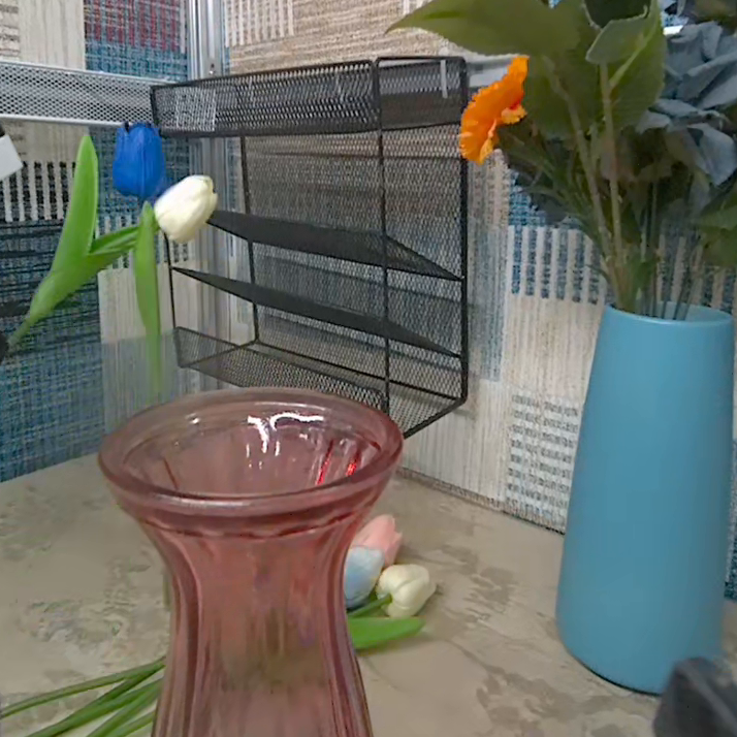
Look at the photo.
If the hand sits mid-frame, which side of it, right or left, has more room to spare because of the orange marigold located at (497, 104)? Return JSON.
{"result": "left"}
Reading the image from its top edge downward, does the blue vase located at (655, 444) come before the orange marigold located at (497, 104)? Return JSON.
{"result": "no"}
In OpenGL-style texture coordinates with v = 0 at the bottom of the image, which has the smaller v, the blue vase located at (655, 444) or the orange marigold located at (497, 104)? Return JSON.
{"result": "the blue vase"}
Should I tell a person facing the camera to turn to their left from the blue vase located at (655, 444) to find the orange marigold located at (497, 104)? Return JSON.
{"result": "no"}
